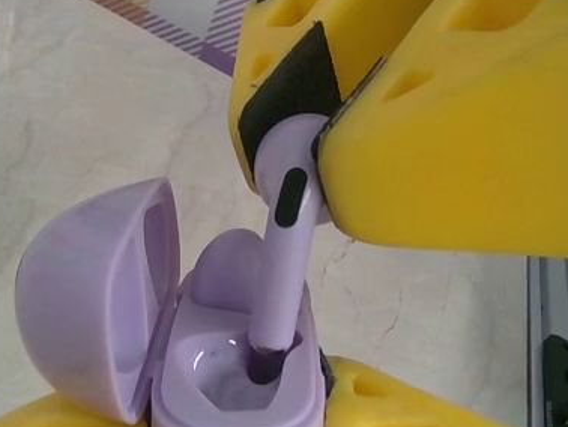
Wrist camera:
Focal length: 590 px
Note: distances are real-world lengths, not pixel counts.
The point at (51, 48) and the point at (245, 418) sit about 58.9cm from each other.
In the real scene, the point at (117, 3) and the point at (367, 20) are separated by 73.7cm, point to point.
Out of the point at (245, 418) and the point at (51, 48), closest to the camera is the point at (245, 418).
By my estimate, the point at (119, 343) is 6.3cm from the camera.
